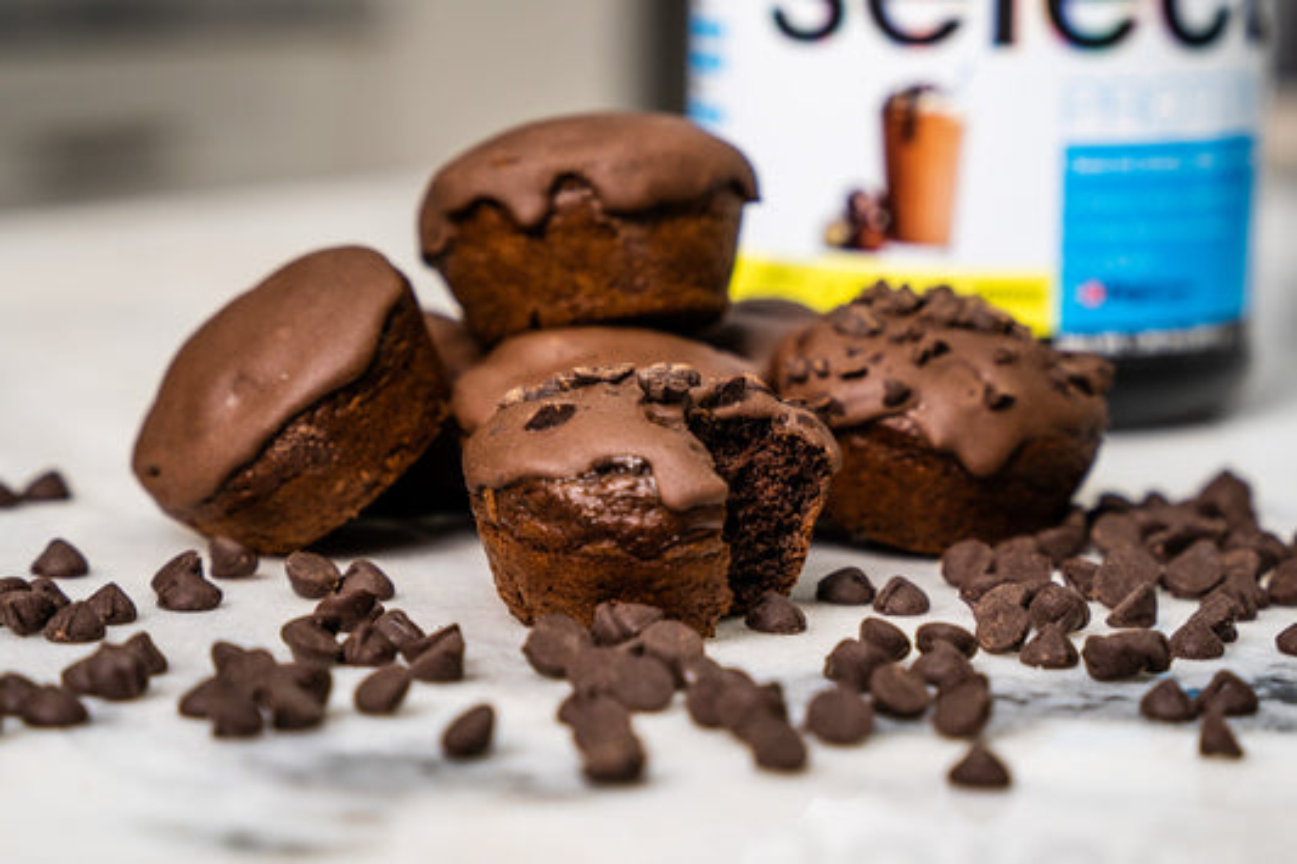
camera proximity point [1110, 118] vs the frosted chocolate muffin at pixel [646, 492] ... the frosted chocolate muffin at pixel [646, 492]
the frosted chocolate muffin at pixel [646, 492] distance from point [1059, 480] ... 11 cm
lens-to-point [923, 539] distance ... 50 cm
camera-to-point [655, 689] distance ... 40 cm
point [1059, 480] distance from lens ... 50 cm
